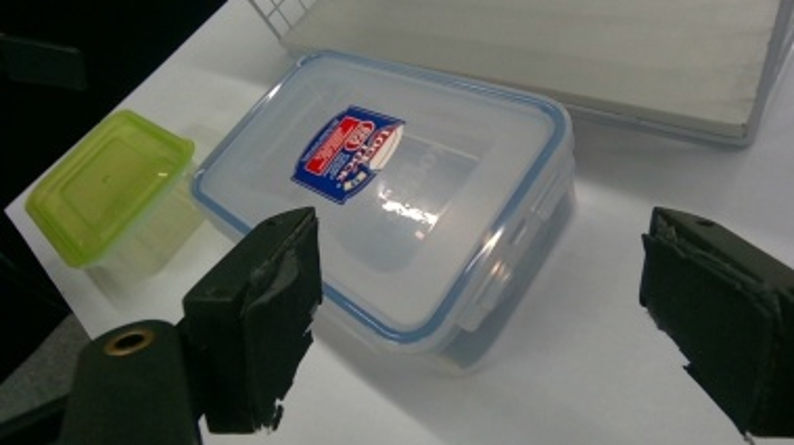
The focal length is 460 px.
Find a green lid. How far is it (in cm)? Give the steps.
Position in the image: (124, 164)
Edges: (51, 238), (162, 128)
Span in the image = sqrt((162 - 51)**2 + (238 - 128)**2) = 156 px
Physical span ~ 10.7 cm
Depth = focal length * physical span / span in the image = 460 * 10.7 / 156 = 31.6 cm
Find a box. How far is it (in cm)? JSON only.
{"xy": [423, 153], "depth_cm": 20.4}
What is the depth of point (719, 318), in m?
0.07
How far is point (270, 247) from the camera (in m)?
0.07
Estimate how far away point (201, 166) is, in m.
0.27
